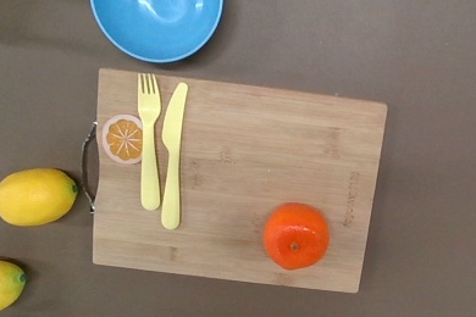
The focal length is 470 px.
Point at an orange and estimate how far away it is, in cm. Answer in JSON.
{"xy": [295, 228], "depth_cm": 51.4}
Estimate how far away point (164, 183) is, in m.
0.556
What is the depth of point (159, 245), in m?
0.575
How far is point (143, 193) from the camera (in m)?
0.554
